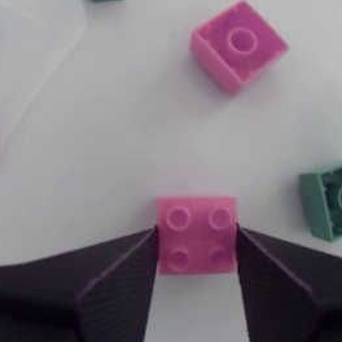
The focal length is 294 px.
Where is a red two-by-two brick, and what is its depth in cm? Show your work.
Position in the image: (197, 235)
Edges: (197, 197), (197, 274)
Apparent size = 274 - 197 = 77 px
True size ≈ 2.9 cm
Depth = focal length · true size / apparent size = 294 · 2.9 / 77 = 11.1 cm
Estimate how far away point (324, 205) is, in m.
0.11
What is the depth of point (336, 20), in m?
0.14
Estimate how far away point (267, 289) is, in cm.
6.7
